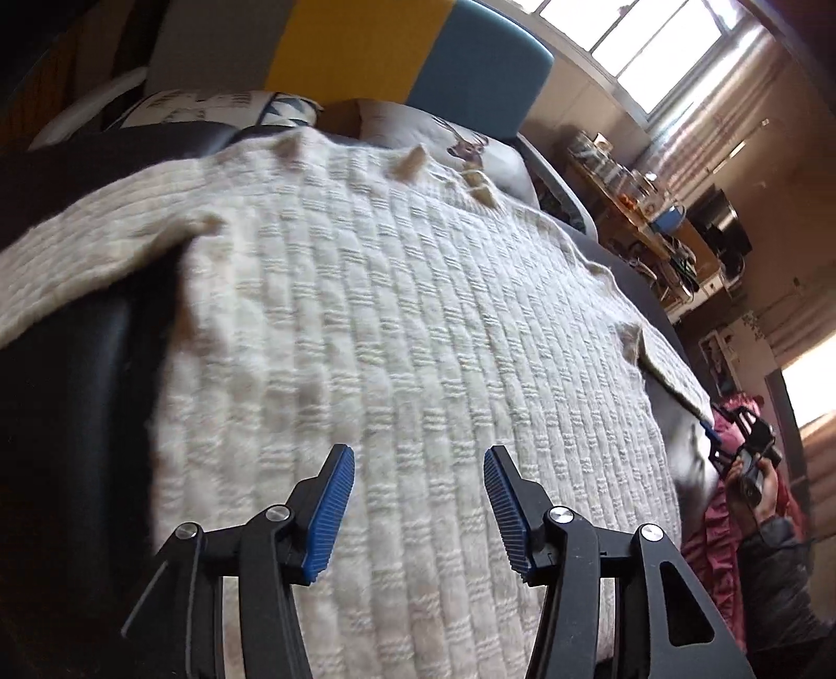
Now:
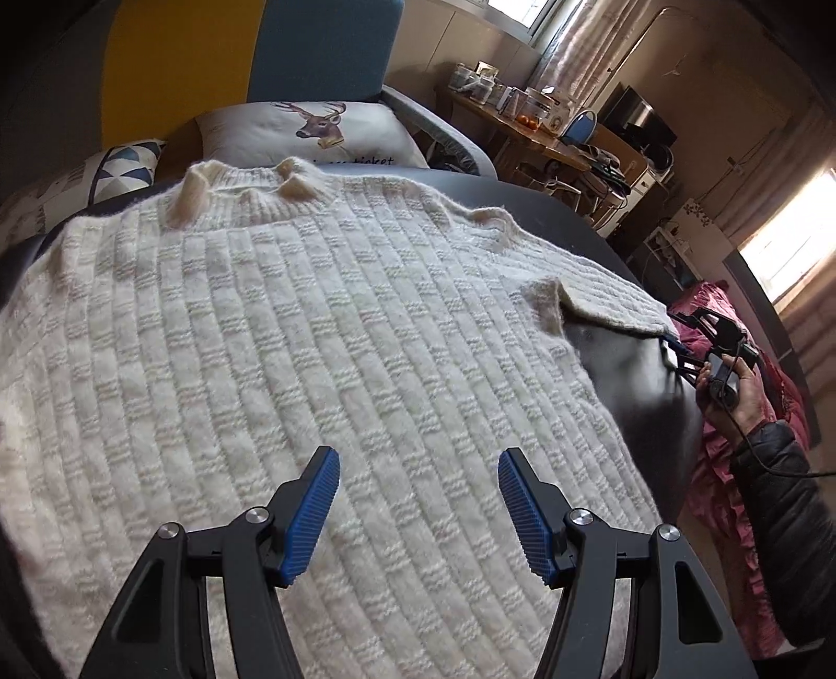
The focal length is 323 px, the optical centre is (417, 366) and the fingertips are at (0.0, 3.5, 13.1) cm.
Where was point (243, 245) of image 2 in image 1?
[452, 217]
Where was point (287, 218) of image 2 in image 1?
[478, 214]
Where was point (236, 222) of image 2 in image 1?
[445, 199]
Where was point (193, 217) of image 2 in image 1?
[412, 180]
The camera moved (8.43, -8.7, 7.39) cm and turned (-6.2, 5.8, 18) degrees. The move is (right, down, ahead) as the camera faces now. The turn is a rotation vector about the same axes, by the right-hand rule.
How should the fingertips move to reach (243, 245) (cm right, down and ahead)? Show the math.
In image 1: (452, 217)
Lens distortion: too large to triangulate
Estimated depth ~ 20.1 cm
Right of the camera ~ -12.9 cm
Down from the camera ~ -9.0 cm
Offset = (right, down, depth) - fingertips = (-12.9, -9.0, 20.1) - (0.0, 3.5, 13.1) = (-12.9, -12.5, 7.0) cm
Between the fingers? no
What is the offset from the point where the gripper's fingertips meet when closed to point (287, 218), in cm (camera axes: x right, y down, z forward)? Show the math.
In image 1: (478, 214)
Lens distortion: too large to triangulate
Estimated depth ~ 23.4 cm
Right of the camera ~ -10.9 cm
Down from the camera ~ -12.4 cm
Offset = (right, down, depth) - fingertips = (-10.9, -12.4, 23.4) - (0.0, 3.5, 13.1) = (-10.9, -15.9, 10.3) cm
Between the fingers? no
